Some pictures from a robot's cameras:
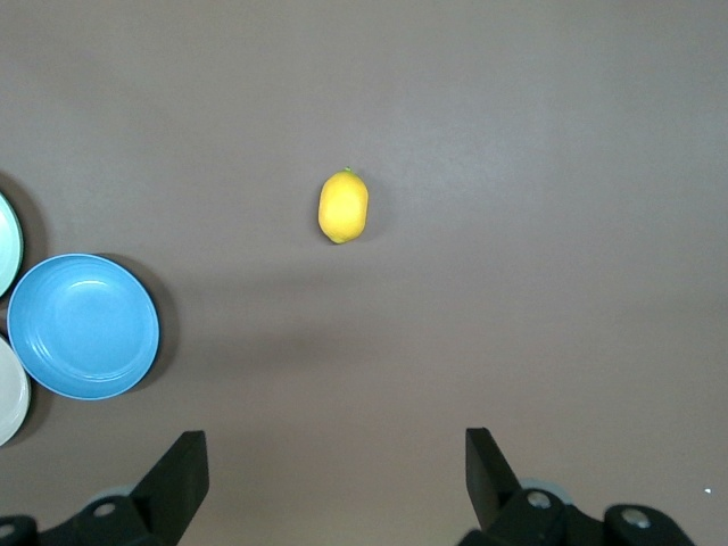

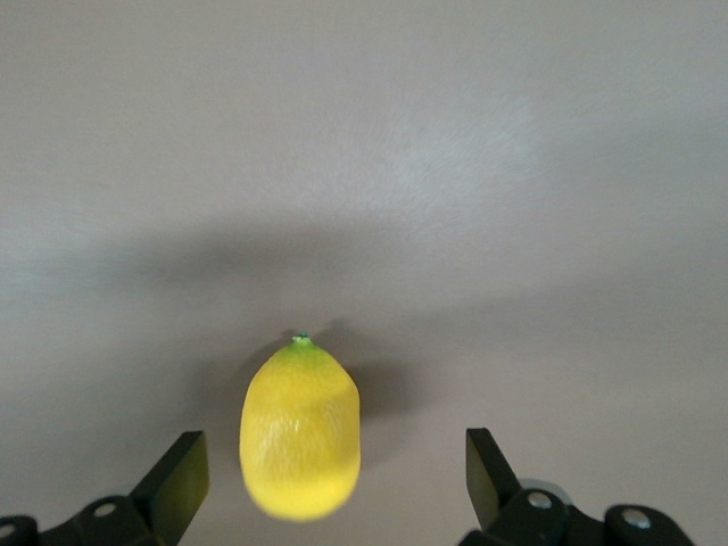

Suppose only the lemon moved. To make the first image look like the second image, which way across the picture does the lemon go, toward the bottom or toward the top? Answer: Toward the bottom.
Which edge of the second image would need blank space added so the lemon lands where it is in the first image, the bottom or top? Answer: Bottom.
